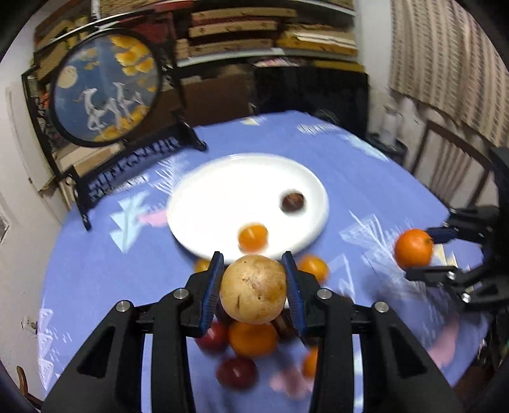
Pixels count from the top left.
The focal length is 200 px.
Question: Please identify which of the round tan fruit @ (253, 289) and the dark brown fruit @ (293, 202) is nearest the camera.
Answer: the round tan fruit

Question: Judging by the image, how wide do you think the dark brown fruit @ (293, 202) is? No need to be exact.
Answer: 0.04 m

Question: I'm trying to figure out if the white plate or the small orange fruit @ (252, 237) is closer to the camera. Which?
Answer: the small orange fruit

